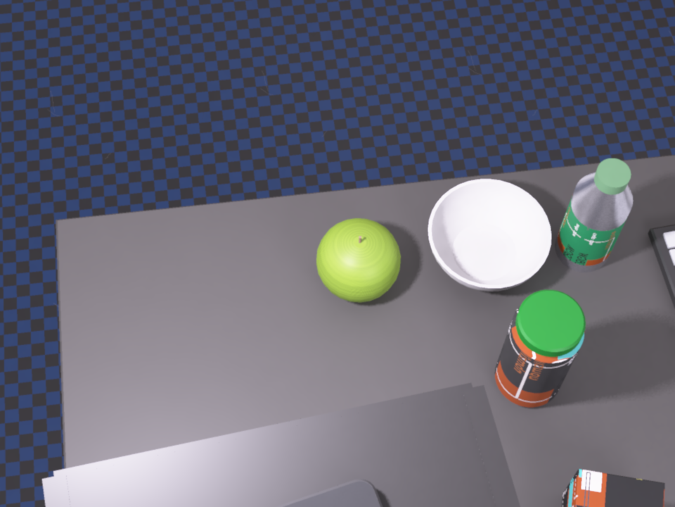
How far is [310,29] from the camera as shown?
7.798ft

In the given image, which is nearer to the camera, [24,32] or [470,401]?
[470,401]

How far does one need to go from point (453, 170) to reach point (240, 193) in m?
0.38

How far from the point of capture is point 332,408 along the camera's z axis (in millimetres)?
1152

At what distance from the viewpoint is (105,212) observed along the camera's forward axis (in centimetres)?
218.9

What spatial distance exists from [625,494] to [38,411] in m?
1.22

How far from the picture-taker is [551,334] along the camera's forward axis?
1.04 meters

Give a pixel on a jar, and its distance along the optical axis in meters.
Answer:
[540,348], 1.039 meters

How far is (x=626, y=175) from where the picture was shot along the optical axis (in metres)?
1.10

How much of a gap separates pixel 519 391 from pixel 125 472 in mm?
463

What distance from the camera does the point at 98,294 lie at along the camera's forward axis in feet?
3.94

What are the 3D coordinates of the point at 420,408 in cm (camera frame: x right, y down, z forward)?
(5.3, 9.8, 78.9)

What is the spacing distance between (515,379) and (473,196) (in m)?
0.21

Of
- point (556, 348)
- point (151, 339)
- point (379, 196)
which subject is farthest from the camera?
point (379, 196)

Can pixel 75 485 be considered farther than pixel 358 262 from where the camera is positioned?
No

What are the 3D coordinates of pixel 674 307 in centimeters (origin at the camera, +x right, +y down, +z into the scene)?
(32.5, 5.2, 120.2)

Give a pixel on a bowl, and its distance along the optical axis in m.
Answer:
(489, 234), 1.233 m

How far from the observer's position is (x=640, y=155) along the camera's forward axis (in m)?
2.26

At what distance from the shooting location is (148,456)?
771 mm
